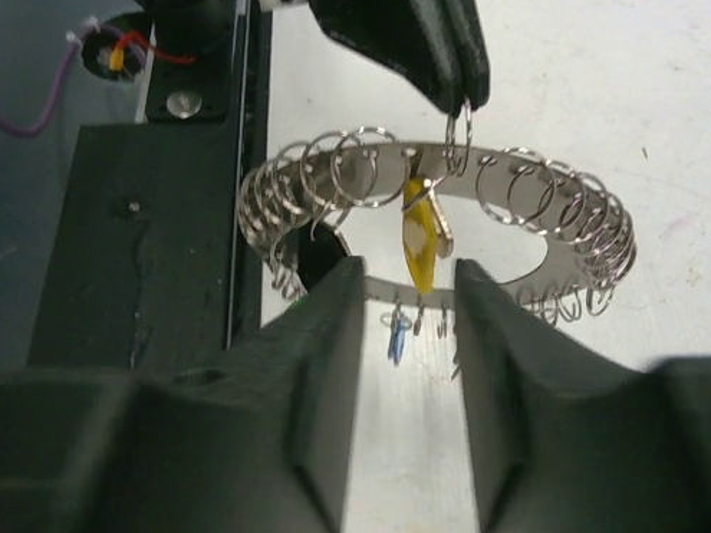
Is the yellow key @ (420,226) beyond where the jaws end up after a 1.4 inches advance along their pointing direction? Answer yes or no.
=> No.
